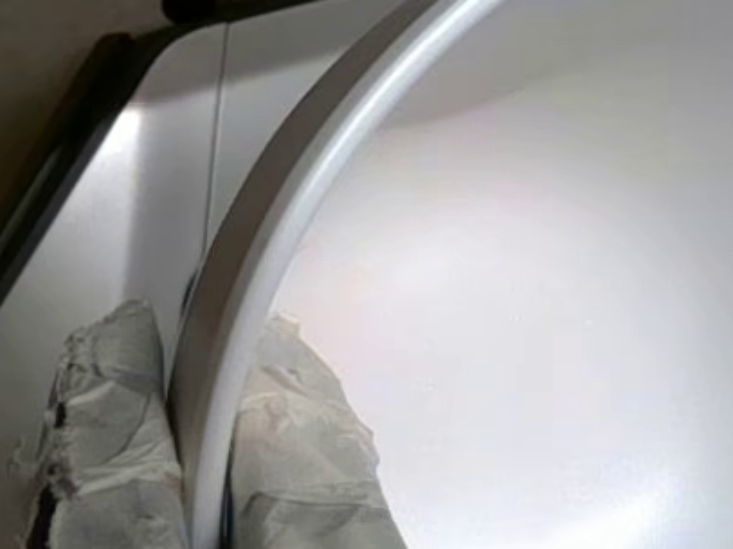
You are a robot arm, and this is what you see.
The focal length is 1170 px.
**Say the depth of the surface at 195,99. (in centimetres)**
47.0 centimetres.

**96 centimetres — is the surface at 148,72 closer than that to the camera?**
yes

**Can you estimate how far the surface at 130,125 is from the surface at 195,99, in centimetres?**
Best guess: 2.8 centimetres.

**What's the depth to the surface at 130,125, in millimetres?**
Close to 460 millimetres.

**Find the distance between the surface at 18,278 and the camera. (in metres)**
Estimated at 0.456 metres.

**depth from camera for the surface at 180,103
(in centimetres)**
Roughly 46.7 centimetres from the viewpoint.

